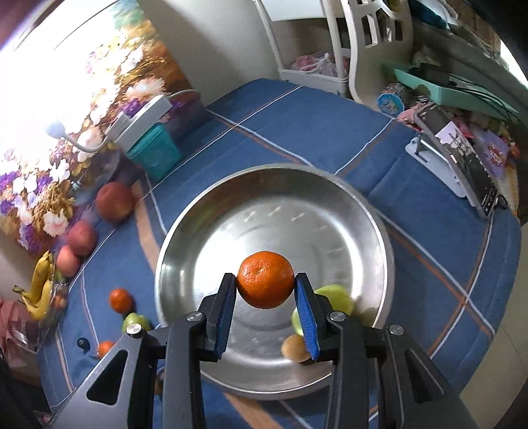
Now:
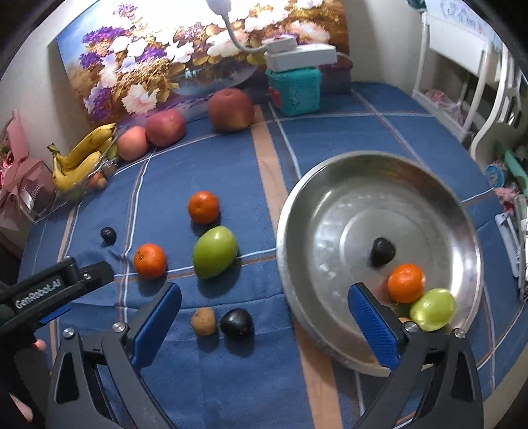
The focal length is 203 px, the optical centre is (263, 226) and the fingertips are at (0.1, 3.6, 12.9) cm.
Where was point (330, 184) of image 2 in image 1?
[190, 238]
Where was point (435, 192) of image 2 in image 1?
[298, 182]
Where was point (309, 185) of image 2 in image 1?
[169, 253]
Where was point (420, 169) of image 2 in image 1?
[270, 170]
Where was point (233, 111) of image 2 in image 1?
[113, 205]
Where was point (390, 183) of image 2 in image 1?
[248, 201]
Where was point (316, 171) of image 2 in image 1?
[171, 235]
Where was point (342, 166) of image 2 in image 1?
[194, 215]
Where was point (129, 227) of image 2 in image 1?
[92, 332]
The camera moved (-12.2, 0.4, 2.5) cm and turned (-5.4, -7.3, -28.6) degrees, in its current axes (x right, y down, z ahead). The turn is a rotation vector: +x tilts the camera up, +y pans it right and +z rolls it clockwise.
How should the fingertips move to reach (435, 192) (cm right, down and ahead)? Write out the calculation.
Same point in image 1: (298, 182)
Lens distortion: too large to triangulate
Depth ~ 17.9 cm
Right of the camera ~ 21.1 cm
Down from the camera ~ -4.2 cm
From the fingertips = (right, down, depth) - fingertips = (21.1, -4.2, 17.9) - (0.1, 3.6, 12.9) = (21.0, -7.8, 5.0) cm
If I closed now, would that point be between the fingertips? no
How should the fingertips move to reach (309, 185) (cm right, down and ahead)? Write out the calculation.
Same point in image 1: (169, 253)
Lens distortion: too large to triangulate
Depth ~ 19.8 cm
Right of the camera ~ 4.7 cm
Down from the camera ~ -4.2 cm
From the fingertips = (right, down, depth) - fingertips = (4.7, -4.2, 19.8) - (0.1, 3.6, 12.9) = (4.6, -7.8, 6.9) cm
If I closed now, would that point be between the fingertips? no
